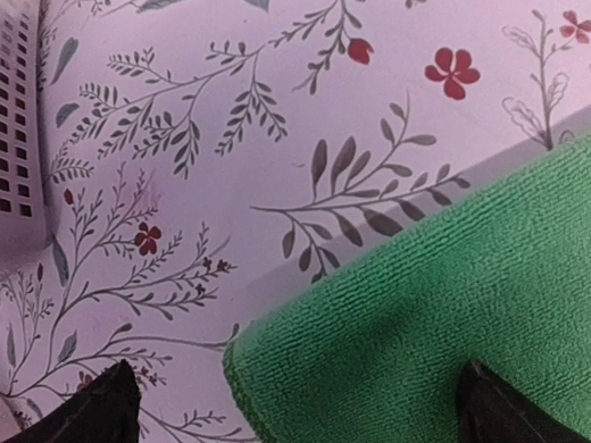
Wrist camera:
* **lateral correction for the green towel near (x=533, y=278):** right
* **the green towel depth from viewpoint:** 86 millimeters
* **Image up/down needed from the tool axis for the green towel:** up
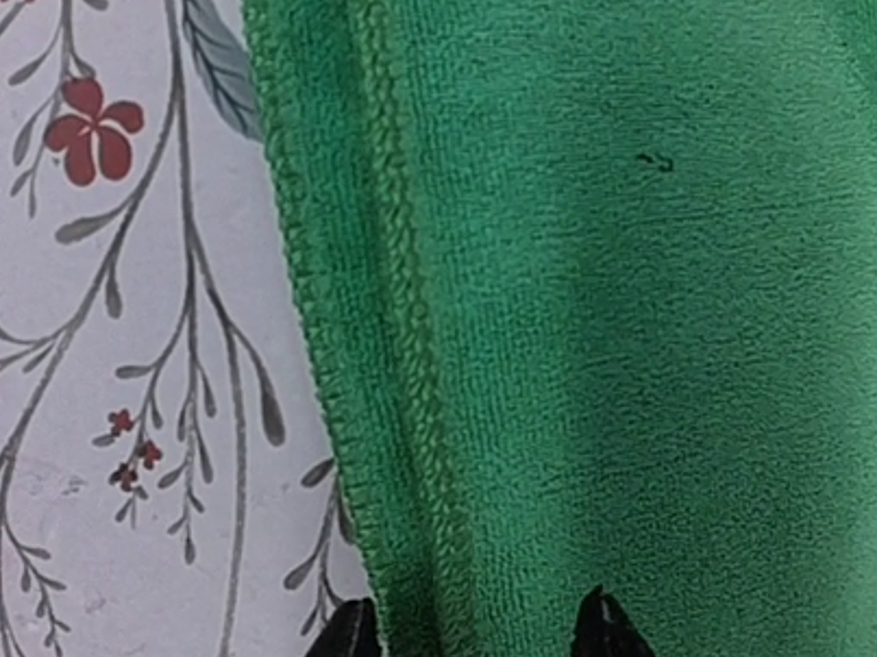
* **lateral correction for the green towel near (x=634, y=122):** right
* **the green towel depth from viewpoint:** 112 millimeters
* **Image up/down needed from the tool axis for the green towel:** up
